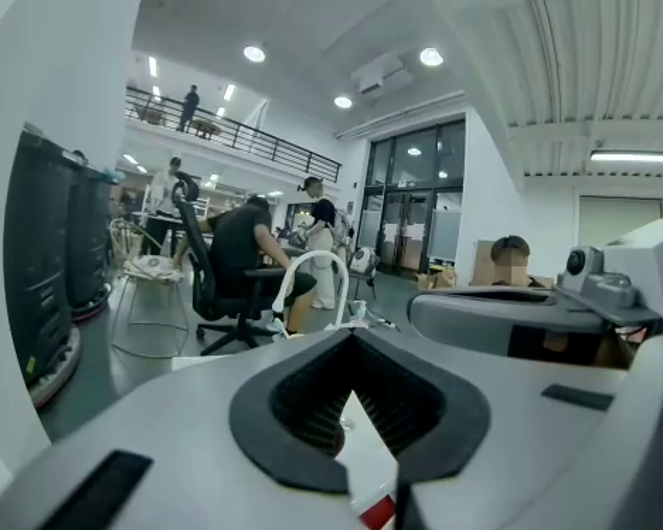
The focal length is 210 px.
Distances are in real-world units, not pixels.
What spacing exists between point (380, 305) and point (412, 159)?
4.34 meters

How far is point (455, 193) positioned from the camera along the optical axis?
4.38 metres

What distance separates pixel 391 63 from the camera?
11.232 ft

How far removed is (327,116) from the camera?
5674mm

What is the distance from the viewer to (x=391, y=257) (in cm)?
564.6

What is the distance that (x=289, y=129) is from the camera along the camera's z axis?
549.5cm

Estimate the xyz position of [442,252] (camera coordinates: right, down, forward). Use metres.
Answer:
(2.594, -0.219, 4.637)

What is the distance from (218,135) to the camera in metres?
4.69

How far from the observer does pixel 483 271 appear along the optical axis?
352.7cm

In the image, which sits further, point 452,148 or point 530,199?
point 452,148

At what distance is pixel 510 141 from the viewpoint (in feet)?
6.09

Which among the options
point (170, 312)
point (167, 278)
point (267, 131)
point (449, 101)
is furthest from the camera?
point (267, 131)

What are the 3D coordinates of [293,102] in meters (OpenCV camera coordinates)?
(-1.159, -4.538, 4.959)

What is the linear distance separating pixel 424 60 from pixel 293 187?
15.725 ft

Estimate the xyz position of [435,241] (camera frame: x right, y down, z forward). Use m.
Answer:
(2.494, -0.505, 4.766)

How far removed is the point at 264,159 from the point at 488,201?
5497 mm

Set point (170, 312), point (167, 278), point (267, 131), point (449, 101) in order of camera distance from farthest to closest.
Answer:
point (267, 131) > point (449, 101) > point (170, 312) > point (167, 278)

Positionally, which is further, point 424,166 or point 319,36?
point 424,166

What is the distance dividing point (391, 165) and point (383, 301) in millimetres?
4335

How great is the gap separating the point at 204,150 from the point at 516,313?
6.09m

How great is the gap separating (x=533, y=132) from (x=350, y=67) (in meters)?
4.52

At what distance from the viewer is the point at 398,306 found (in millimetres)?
3084

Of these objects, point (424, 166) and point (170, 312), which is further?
point (424, 166)
